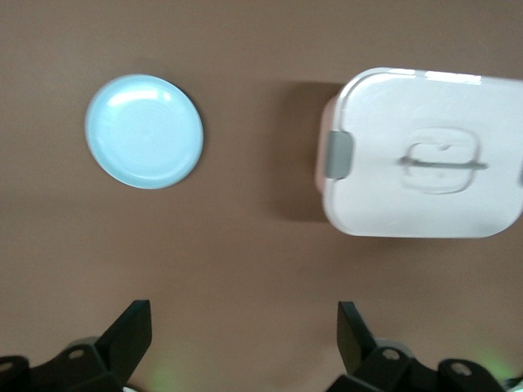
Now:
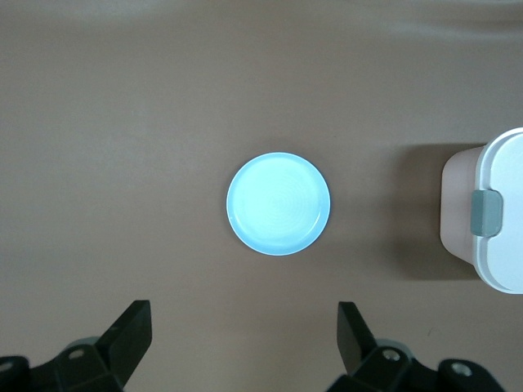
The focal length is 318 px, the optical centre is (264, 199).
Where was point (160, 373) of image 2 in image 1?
[25, 303]
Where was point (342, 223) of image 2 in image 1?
[218, 159]
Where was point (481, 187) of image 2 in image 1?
[336, 128]
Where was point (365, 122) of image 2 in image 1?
[247, 49]
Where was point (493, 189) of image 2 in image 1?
[345, 131]
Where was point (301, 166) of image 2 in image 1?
[172, 93]
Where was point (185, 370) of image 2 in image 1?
[52, 299]
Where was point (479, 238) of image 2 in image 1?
[329, 181]
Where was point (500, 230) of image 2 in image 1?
[349, 173]
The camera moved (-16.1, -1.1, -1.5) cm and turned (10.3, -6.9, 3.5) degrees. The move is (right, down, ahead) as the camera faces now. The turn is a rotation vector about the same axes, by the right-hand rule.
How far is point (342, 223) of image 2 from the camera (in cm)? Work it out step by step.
In image 1: (218, 159)
Lens distortion: small
With the camera's turn undone = (218, 159) rotated by (-10.3, 6.9, -3.5) degrees = (256, 218)
Parallax in x = 256 - 342 = -86 px
Pixels from centre = 256 - 264 = -8 px
Depth = (focal length * move right - pixels from centre * move ahead) / parallax = (318 * (-16.1) - (-8) * (-1.5)) / (-86) = (-5119.8 - 12) / (-86) = -5131.8 / (-86) = 59.7 cm
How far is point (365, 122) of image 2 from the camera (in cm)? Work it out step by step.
In image 1: (247, 49)
Lens distortion: small
With the camera's turn undone = (247, 49) rotated by (-10.3, 6.9, -3.5) degrees = (278, 114)
Parallax in x = 278 - 365 = -87 px
Pixels from centre = 278 - 264 = 14 px
Depth = (focal length * move right - pixels from centre * move ahead) / parallax = (318 * (-16.1) - 14 * (-1.5)) / (-87) = (-5119.8 - (-21)) / (-87) = -5098.8 / (-87) = 58.6 cm
